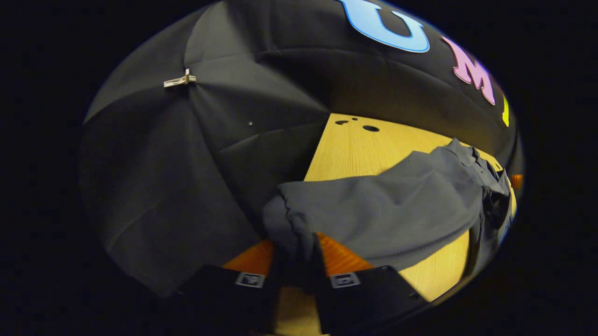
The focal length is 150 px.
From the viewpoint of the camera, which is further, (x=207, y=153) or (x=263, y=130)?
(x=263, y=130)

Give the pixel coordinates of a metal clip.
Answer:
[179,80]

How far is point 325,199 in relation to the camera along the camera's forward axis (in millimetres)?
180

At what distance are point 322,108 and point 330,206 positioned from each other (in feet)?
1.527

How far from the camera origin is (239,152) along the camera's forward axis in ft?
1.577

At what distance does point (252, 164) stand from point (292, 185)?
364 millimetres

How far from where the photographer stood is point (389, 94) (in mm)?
381

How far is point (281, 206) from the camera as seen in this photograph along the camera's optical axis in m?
0.164

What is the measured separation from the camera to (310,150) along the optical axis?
592 millimetres

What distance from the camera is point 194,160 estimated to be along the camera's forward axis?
1.223 ft

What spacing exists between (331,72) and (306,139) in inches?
11.82

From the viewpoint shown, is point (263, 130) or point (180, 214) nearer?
point (180, 214)

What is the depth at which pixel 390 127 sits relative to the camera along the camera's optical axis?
0.430 m

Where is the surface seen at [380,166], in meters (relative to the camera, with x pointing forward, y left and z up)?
(0.258, -0.157, 0.010)

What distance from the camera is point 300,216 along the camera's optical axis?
15.1 cm

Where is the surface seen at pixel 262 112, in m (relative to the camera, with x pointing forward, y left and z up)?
(0.453, 0.122, 0.223)

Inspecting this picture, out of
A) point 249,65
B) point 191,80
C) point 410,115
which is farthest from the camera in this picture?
point 410,115

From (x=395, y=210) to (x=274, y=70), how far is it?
529mm

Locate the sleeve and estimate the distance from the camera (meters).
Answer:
[387, 205], 0.166 meters
